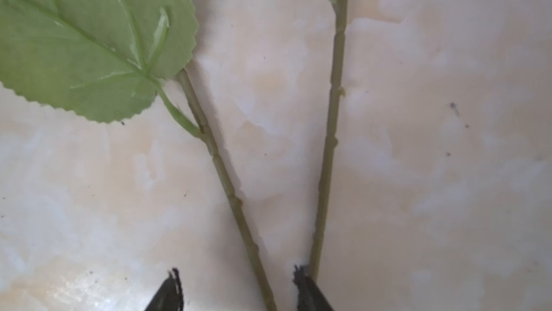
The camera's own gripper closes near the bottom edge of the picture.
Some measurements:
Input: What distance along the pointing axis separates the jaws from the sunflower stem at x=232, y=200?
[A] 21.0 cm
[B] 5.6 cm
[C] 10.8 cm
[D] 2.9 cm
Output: D
